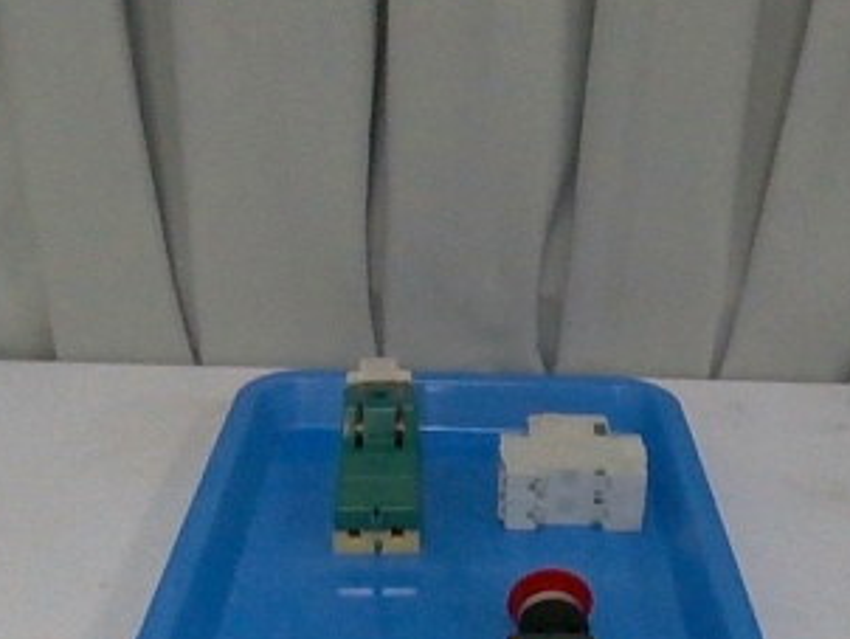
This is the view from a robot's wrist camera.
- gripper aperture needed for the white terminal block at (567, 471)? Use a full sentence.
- To grasp the white terminal block at (567, 471), the gripper must open about 7.5 centimeters.
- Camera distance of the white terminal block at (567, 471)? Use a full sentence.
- From the lens, the white terminal block at (567, 471) is about 58.0 centimeters away.
